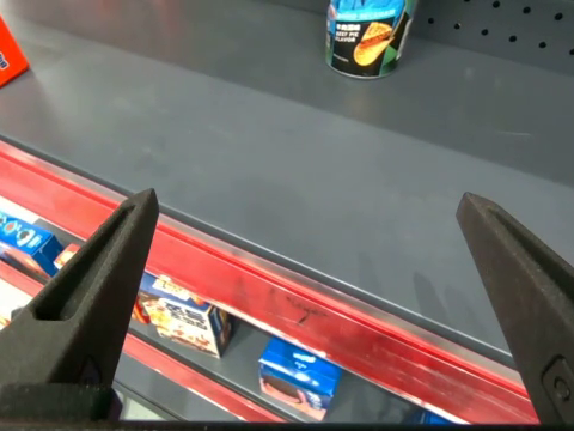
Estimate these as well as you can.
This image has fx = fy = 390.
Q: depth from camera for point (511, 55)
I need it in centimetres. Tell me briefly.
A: It's 39.2 cm away.
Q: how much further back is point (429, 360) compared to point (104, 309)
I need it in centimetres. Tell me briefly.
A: 12.2 cm.
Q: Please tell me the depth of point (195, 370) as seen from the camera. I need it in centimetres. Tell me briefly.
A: It's roughly 53.4 cm from the lens.
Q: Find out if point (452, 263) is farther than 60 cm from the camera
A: Nope.
